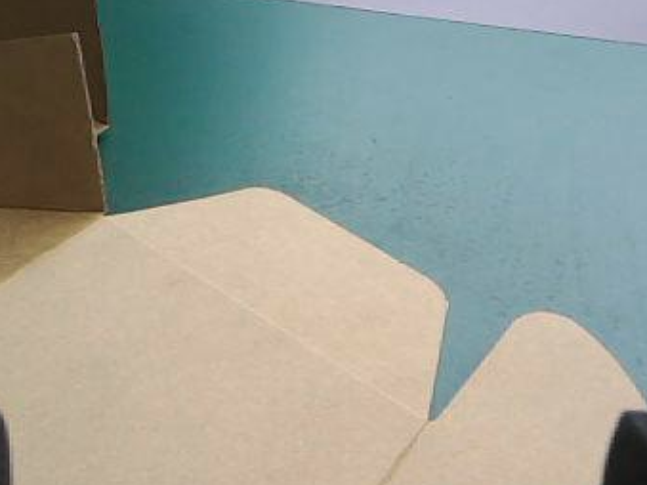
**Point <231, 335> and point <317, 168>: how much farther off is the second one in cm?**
Approximately 12.7 centimetres.

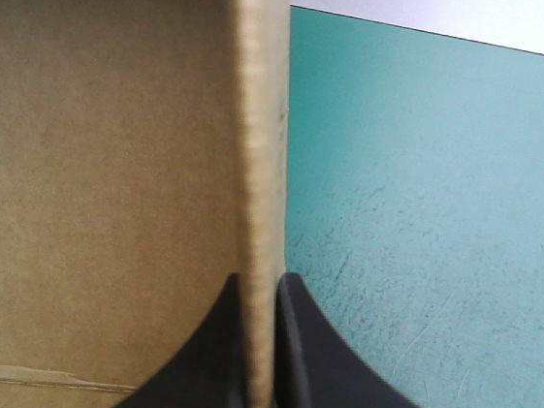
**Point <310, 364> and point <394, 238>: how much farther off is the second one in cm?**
Approximately 36.4 centimetres.

